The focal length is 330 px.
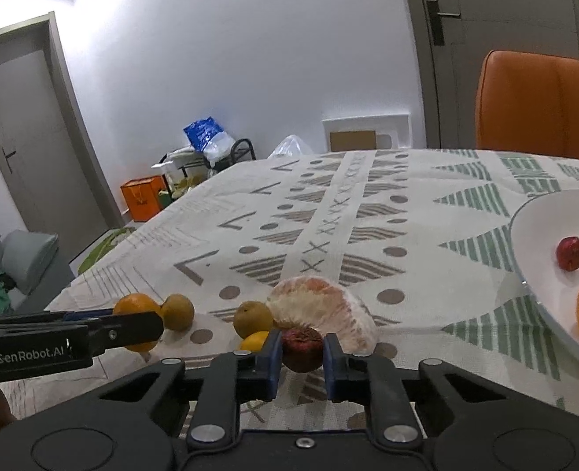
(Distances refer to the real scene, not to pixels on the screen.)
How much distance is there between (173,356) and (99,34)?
2.680 meters

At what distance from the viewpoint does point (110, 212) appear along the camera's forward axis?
8.119 ft

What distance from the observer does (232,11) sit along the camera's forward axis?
59.05 inches

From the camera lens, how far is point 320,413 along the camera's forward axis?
151 millimetres

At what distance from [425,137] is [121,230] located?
2.318 metres

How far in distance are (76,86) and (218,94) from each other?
1308 millimetres

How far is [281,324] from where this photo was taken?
20.8 centimetres

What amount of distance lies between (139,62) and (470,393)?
2.444m

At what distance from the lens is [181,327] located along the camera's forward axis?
0.226 m

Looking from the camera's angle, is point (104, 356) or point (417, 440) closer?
point (417, 440)

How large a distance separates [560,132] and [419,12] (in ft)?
3.472

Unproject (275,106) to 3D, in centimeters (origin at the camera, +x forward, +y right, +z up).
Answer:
(174.0, -8.3, 72.1)

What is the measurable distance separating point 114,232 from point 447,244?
109.81 inches

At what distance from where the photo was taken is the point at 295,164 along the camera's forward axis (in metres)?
0.496

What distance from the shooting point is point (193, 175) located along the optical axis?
202.7cm

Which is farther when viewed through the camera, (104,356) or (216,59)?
(216,59)

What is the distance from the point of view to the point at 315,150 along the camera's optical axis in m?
1.781

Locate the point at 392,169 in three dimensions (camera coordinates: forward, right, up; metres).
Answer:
(0.389, 0.126, 0.083)

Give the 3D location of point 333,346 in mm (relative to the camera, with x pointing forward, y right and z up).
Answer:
(111, 16, -39)

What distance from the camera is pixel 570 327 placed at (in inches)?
5.37

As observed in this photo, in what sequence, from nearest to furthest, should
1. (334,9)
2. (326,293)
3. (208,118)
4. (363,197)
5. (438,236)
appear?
(326,293)
(438,236)
(363,197)
(334,9)
(208,118)

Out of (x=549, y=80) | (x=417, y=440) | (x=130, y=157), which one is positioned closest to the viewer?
(x=417, y=440)

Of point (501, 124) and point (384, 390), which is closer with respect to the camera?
point (384, 390)
